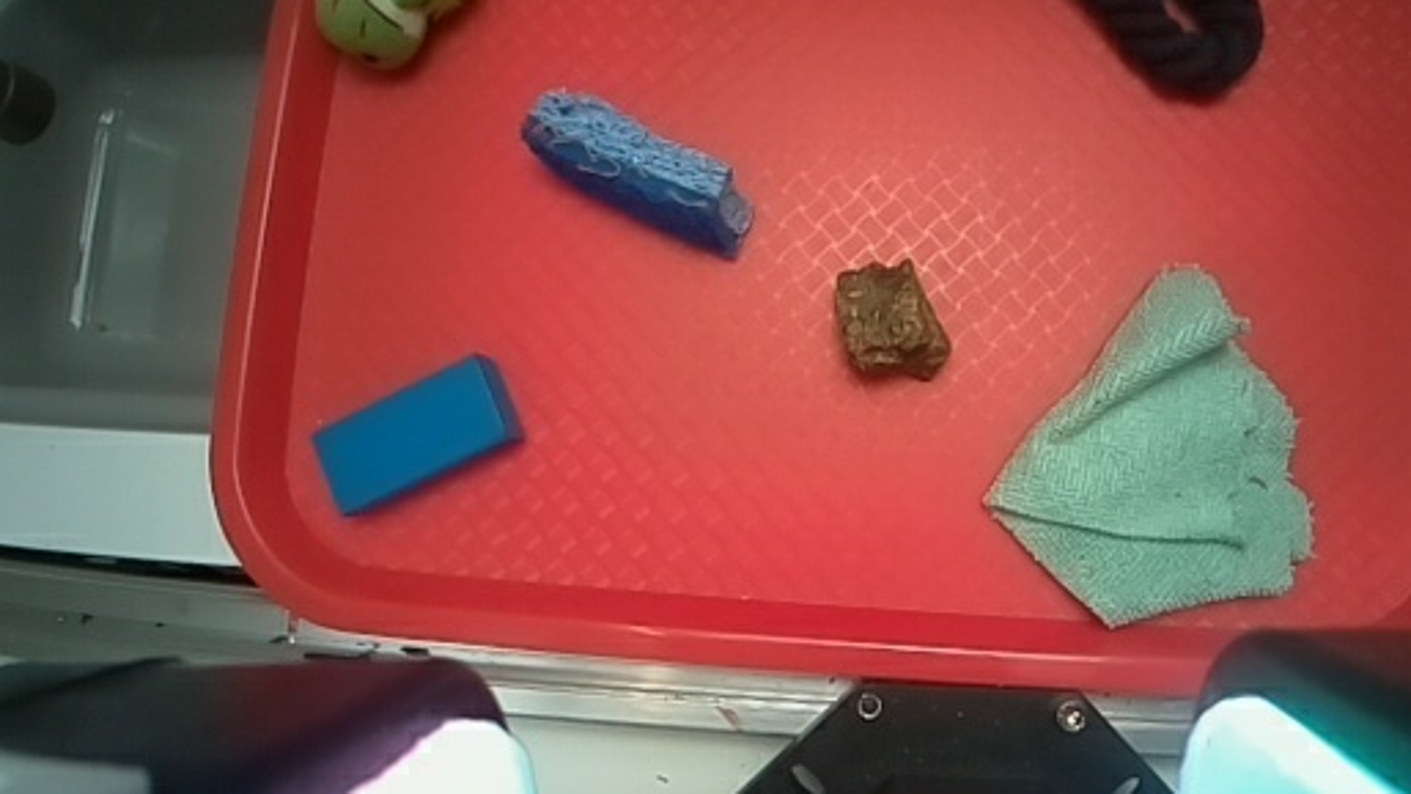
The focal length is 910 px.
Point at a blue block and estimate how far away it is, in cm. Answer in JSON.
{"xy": [413, 438], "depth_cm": 31.7}
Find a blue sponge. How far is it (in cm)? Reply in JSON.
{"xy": [640, 171], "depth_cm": 31.3}
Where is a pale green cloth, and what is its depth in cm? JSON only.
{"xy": [1159, 460], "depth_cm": 31.3}
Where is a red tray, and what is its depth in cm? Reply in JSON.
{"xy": [816, 586], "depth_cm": 31.9}
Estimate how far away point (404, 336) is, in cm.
32.8
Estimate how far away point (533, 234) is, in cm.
33.3
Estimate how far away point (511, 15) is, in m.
0.34
